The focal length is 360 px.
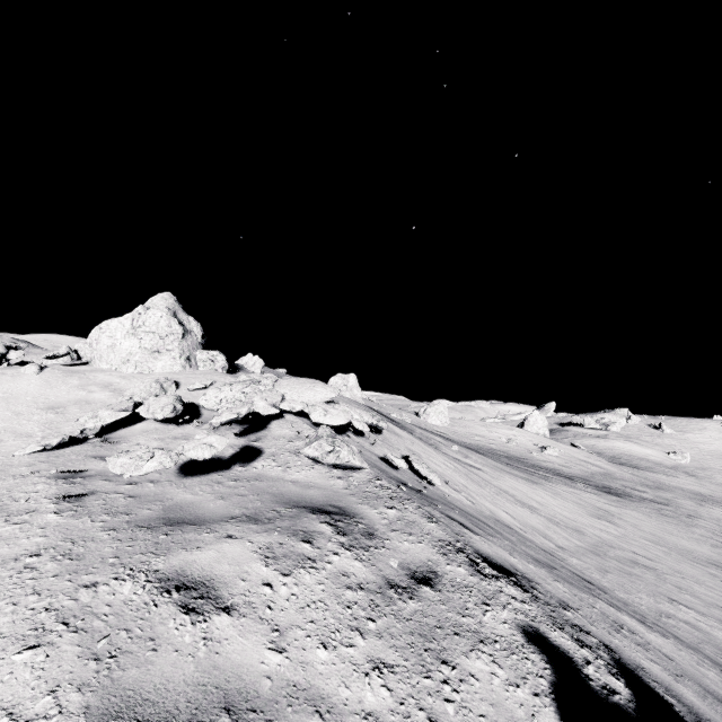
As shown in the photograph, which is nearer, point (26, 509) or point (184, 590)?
point (184, 590)

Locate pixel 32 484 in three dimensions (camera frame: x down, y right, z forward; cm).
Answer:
(155, -414, 454)

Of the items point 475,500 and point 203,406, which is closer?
point 203,406

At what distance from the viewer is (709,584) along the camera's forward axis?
1198cm

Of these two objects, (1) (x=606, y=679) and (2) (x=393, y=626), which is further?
(1) (x=606, y=679)

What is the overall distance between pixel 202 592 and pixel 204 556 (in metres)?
0.37

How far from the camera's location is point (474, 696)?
9.34 ft

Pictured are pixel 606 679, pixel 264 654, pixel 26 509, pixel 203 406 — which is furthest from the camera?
pixel 203 406

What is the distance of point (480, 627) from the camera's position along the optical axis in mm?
3518

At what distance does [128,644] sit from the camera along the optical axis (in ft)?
7.79

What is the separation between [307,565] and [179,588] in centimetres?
115

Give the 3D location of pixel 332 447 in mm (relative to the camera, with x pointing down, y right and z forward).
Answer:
(996, -332, 4168)

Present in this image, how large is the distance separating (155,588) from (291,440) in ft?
13.6

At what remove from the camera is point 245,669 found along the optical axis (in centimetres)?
250

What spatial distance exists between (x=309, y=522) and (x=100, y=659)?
2232 mm

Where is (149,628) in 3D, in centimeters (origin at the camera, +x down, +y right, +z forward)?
(189, -149, 255)

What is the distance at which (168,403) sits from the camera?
269 inches

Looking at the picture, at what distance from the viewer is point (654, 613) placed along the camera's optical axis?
7855mm

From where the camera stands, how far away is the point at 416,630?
3258 mm

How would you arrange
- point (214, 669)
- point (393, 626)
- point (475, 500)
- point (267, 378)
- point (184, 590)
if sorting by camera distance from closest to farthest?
point (214, 669), point (184, 590), point (393, 626), point (267, 378), point (475, 500)

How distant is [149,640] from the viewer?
8.07 feet

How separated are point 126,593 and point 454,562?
337 cm

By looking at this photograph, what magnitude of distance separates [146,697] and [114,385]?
8793mm
